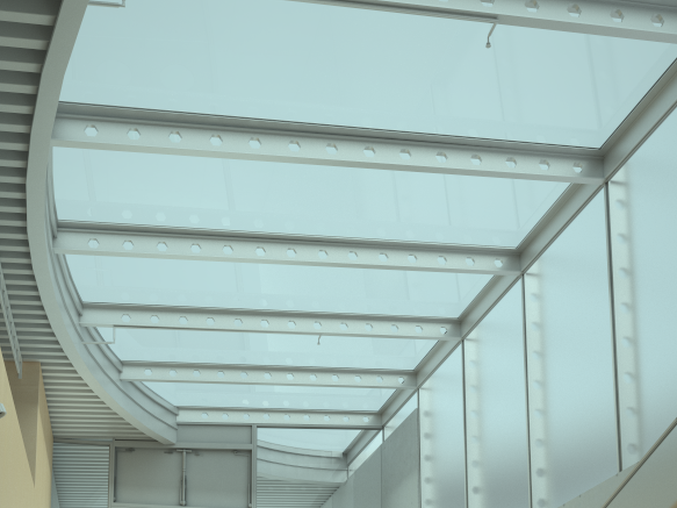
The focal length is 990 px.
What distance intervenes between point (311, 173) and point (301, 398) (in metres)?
5.77

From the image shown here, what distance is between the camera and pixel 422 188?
368 inches

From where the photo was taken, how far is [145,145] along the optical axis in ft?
26.4

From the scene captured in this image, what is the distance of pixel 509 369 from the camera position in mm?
10403

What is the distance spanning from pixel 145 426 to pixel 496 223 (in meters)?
5.68

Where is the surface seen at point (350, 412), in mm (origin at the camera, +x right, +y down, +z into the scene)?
(168, 2216, 14826)

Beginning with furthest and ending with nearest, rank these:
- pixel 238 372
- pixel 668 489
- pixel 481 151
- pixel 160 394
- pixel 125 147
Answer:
pixel 160 394, pixel 238 372, pixel 481 151, pixel 125 147, pixel 668 489

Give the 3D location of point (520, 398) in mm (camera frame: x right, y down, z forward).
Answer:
(1818, 1354, 9988)

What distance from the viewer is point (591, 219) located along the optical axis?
9131mm

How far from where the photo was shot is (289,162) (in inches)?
330

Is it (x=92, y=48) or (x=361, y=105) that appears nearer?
(x=92, y=48)

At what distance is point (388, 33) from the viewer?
297 inches

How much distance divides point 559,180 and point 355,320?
11.4ft

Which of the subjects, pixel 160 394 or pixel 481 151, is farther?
pixel 160 394

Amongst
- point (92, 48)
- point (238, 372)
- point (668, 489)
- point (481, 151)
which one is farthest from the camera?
point (238, 372)

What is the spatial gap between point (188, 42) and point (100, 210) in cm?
236

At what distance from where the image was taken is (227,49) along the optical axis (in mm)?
7560

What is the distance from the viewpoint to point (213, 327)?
11243mm

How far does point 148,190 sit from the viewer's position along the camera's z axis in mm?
9080

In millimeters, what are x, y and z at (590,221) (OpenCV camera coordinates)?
(2171, -258, 9140)

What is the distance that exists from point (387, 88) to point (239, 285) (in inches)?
134

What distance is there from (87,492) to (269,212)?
19.5 ft

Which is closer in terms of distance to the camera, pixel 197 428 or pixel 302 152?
pixel 302 152
